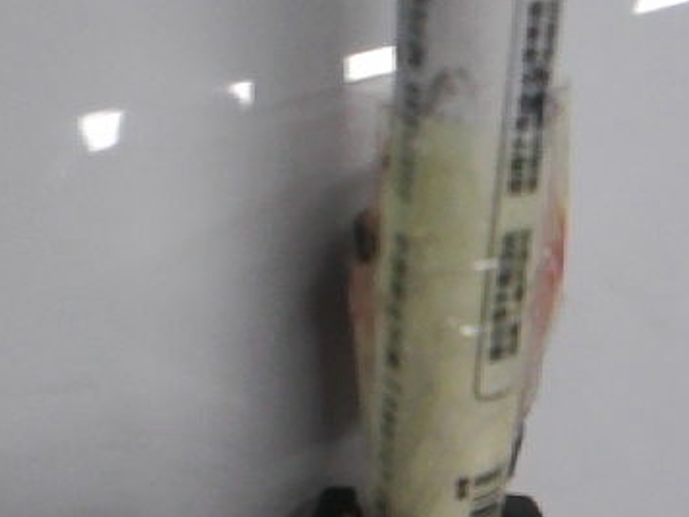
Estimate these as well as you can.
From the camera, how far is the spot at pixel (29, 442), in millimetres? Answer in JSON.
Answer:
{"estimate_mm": 119}
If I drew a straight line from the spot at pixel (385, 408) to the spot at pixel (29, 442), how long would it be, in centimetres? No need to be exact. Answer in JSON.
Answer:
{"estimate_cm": 5}
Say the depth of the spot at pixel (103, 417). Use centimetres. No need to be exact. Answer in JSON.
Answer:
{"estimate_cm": 12}
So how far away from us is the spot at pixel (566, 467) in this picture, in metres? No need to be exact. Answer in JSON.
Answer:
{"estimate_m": 0.15}
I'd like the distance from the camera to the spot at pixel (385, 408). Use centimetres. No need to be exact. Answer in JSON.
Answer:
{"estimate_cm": 9}
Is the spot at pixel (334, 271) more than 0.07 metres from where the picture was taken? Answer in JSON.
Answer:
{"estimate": true}
